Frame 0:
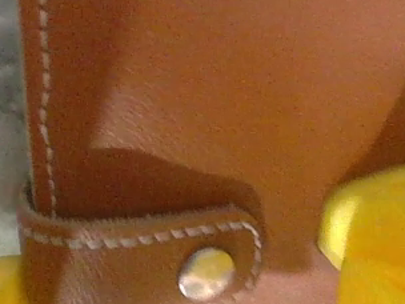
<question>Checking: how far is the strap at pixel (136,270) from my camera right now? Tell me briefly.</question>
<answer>Around 8.2 cm.</answer>
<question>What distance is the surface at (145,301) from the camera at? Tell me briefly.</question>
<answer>Close to 8.6 cm.</answer>
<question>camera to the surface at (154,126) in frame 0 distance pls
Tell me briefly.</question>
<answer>7.7 cm from the camera.</answer>
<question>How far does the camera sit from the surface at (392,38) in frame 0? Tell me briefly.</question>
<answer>Its depth is about 8.1 cm.</answer>
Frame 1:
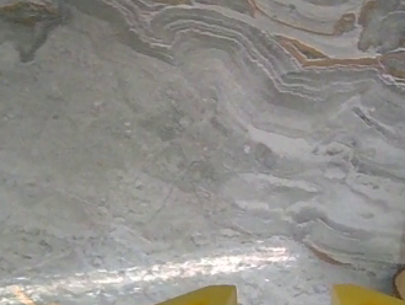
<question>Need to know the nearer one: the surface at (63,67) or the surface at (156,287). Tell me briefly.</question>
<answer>The surface at (63,67) is nearer the lens.</answer>
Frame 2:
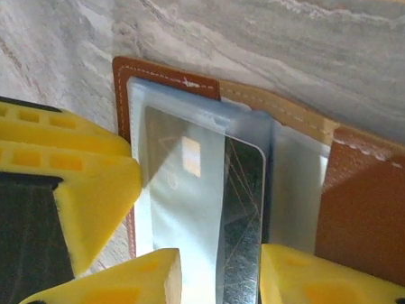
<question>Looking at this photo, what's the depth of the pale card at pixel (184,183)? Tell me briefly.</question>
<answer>Estimated at 11.7 cm.</answer>
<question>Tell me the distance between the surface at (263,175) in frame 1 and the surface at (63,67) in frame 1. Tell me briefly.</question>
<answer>Estimated: 7.4 cm.</answer>
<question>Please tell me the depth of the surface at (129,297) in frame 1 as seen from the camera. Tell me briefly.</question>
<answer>The camera is 16.7 cm from the surface at (129,297) in frame 1.</answer>
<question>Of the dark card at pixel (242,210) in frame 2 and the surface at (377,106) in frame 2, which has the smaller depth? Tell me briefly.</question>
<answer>That's the surface at (377,106) in frame 2.</answer>
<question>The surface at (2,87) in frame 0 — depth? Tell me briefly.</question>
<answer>That's 8.3 cm.</answer>
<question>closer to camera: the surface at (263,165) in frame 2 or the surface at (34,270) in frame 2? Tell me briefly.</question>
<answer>The surface at (263,165) in frame 2 is closer.</answer>
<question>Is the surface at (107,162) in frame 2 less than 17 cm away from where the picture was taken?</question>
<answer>yes</answer>
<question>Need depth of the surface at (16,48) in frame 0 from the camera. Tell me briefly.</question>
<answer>It's 8.1 cm away.</answer>
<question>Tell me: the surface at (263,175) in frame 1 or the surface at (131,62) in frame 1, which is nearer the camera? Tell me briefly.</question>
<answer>The surface at (131,62) in frame 1 is closest.</answer>
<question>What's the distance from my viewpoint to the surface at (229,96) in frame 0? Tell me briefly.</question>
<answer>Approximately 7.9 cm.</answer>
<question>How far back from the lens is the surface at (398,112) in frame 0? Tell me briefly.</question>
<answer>I'd say 8.9 cm.</answer>
